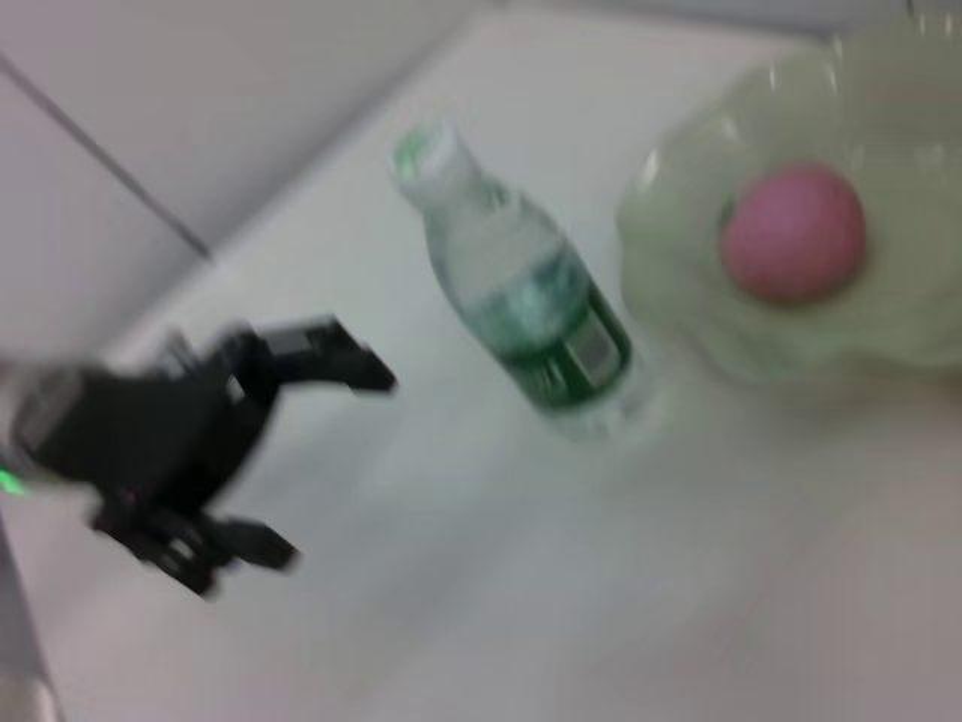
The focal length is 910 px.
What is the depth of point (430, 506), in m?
0.475
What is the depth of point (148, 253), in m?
0.791
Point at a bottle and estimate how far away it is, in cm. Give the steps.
Pixel: (513, 277)
Opposite edges: (459, 316), (568, 241)
Size in pixels = √((568 − 459)² + (316 − 241)²) = 132 px
Physical size ≈ 5.6 cm
Distance = focal length × physical size ÷ size in pixels = 910 × 5.6 ÷ 132 = 38.6 cm
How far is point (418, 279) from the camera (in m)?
0.607
